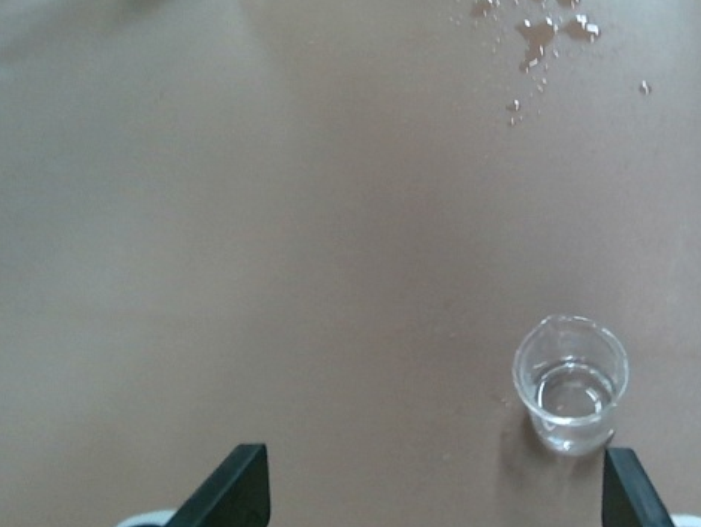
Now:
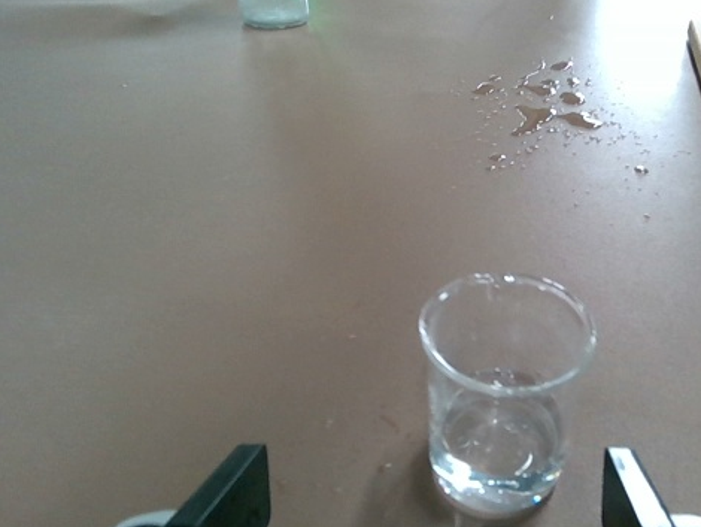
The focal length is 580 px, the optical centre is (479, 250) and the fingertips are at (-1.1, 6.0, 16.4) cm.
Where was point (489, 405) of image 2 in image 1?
[564, 375]
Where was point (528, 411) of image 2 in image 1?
[591, 376]
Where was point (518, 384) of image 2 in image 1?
[582, 364]
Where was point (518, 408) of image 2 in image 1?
[584, 374]
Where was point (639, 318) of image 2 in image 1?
[657, 266]
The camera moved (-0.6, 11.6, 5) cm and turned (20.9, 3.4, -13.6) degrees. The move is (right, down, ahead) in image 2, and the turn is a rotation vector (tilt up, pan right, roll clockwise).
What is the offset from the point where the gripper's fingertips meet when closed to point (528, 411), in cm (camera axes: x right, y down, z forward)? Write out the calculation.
In image 1: (591, 376)
Lens distortion: small
With the camera's turn undone = (591, 376) rotated by (-20.9, -3.4, 13.6) degrees = (506, 649)
Shift in y = 649 − 411 = 238 px
Pixels from centre = 649 − 250 = 399 px
Depth = (focal length × move down − pixels from centre × move ahead) / shift = (580 × 11.6 − 399 × 5) / 238 = (6728 − 1995) / 238 = 4733 / 238 = 19.9 cm
Right of the camera = (x − centre x) × depth / focal length = (528 − 479) × 19.9 / 580 = 1.7 cm
Down from the camera = (y − centre y) × depth / focal length = (411 − 250) × 19.9 / 580 = 5.5 cm
Offset = (right, down, depth) − fingertips = (1.7, 5.5, 19.9) − (-1.1, 6.0, 16.4) = (2.8, -0.5, 3.5) cm
Between the fingers? no
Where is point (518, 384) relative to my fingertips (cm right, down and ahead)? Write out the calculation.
In image 1: (582, 364)
Lens distortion: small
With the camera's turn undone = (582, 364) rotated by (-20.9, -3.4, 13.6) degrees = (499, 630)
Shift in y = 630 − 384 = 246 px
Pixels from centre = 630 − 250 = 380 px
Depth = (focal length × move down − pixels from centre × move ahead) / shift = (580 × 11.6 − 380 × 5) / 246 = (6728 − 1900) / 246 = 4828 / 246 = 19.6 cm
Right of the camera = (x − centre x) × depth / focal length = (518 − 479) × 19.6 / 580 = 1.3 cm
Down from the camera = (y − centre y) × depth / focal length = (384 − 250) × 19.6 / 580 = 4.5 cm
Offset = (right, down, depth) − fingertips = (1.3, 4.5, 19.6) − (-1.1, 6.0, 16.4) = (2.4, -1.5, 3.2) cm
Between the fingers? no
